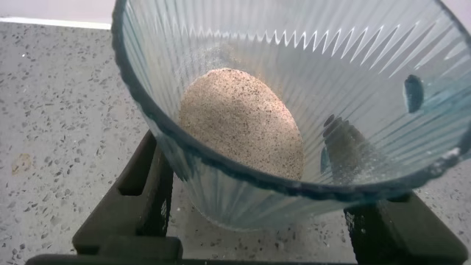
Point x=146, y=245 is 100 mm above the countertop.
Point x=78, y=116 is 0 mm above the countertop.
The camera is 170 mm above the countertop.
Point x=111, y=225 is 94 mm above the countertop.
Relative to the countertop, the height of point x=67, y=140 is 0 mm.
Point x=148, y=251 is 100 mm above the countertop.
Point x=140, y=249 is 100 mm above the countertop.
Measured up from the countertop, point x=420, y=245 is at 108 mm.
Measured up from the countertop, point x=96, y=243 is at 97 mm.
